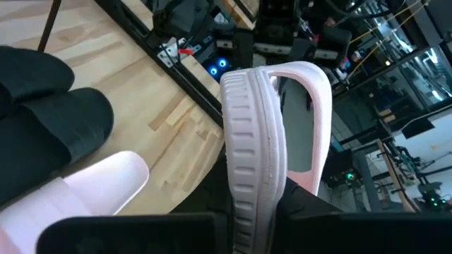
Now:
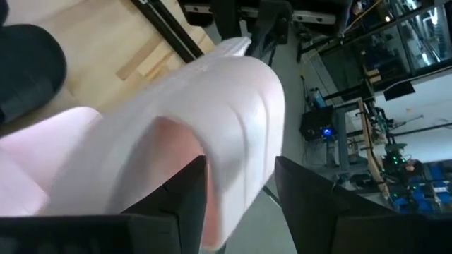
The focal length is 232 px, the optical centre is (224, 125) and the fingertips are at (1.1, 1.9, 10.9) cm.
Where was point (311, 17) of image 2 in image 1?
[319, 53]
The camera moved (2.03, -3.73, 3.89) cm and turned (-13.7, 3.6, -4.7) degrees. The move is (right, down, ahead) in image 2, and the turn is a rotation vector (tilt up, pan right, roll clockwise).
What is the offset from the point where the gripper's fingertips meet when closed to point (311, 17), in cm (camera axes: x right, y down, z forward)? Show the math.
Match in image 1: (319, 53)
Lens distortion: small, but the shift is too small to rely on once the turn is undone
Estimated depth ≈ 23.5 cm
Right of the camera = (x − centre x) × depth ÷ focal length = (311 − 224) × 23.5 ÷ 232 = 8.8 cm
Down from the camera = (y − centre y) × depth ÷ focal length = (17 − 125) × 23.5 ÷ 232 = -10.9 cm
Offset = (right, down, depth) − fingertips = (8.8, -10.9, 23.5) − (1.1, 1.9, 10.9) = (7.7, -12.8, 12.6) cm
Would closing now pinch that exact spot? no
